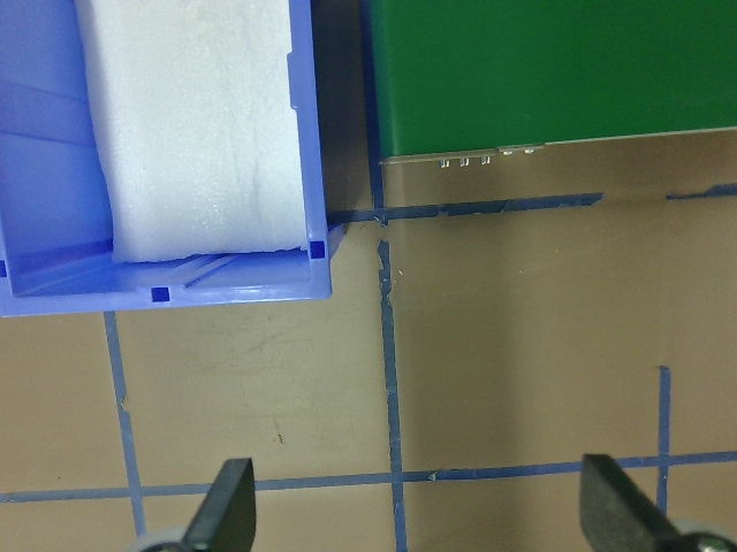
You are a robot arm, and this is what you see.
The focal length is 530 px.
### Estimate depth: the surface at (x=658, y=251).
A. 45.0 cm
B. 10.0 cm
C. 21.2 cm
A

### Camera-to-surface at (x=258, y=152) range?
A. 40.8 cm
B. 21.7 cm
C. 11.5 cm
A

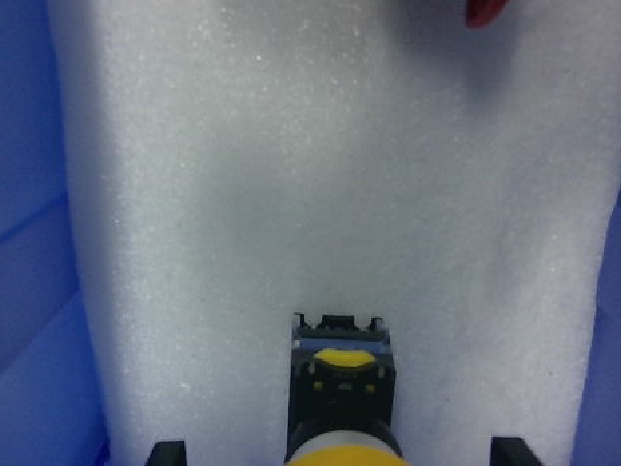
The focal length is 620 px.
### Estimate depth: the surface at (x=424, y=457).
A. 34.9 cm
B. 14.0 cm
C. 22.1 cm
C

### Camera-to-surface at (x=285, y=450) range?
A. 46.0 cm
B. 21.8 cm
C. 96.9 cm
B

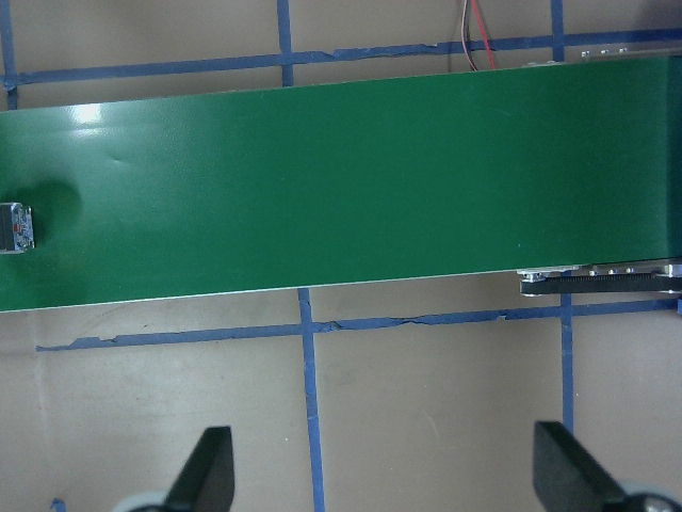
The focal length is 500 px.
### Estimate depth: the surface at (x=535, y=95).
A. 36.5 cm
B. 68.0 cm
A

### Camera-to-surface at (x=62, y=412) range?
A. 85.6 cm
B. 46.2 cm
B

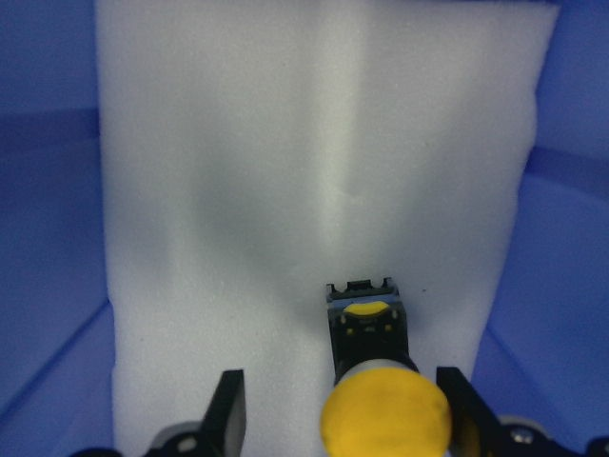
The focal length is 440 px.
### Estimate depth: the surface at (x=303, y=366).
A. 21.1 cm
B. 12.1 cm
A

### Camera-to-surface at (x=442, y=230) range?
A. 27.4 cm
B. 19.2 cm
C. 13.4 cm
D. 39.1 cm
B

